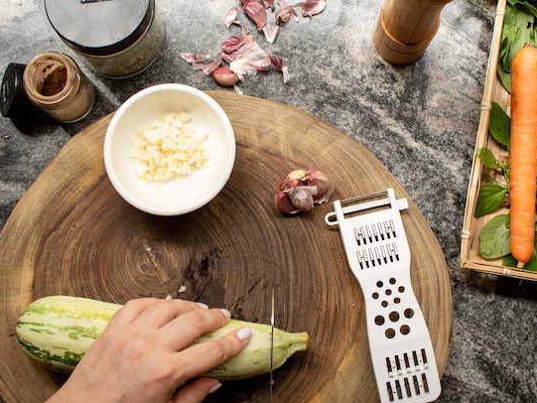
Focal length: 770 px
What width must the gripper clear to close on the glass spice jar at x=59, y=86? Round it. Tell me briefly. -> Best guess: 5 centimeters.
Would a ruler show the green zucchini as wider than 15 centimeters? -> No
How wide do my fingers need to spread to hold the minced garlic at x=169, y=148? Round it. Tell me briefly. -> Roughly 6 centimeters.
Find the depth of the white plastic grater. Round it. Tell me briefly. -> Close to 62 centimeters.
Please work out how wide the white ceramic bowl is. Round it. Tell me briefly. -> I'd say 11 centimeters.
The length of the green zucchini is what? Round it. Tell me briefly. -> About 22 centimeters.
Calculate the distance from the glass spice jar at x=59, y=86 to the green zucchini at x=89, y=318. Round it. Tell me briefly. -> Close to 23 centimeters.
